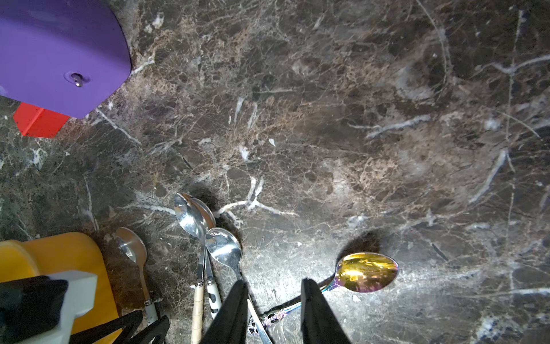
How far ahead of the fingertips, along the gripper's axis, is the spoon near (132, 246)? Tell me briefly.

Looks like 0.112 metres.

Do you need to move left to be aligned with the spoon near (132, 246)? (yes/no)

Yes

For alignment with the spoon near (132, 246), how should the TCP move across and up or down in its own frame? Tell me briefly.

Move 0.173 metres left and 0.090 metres down.

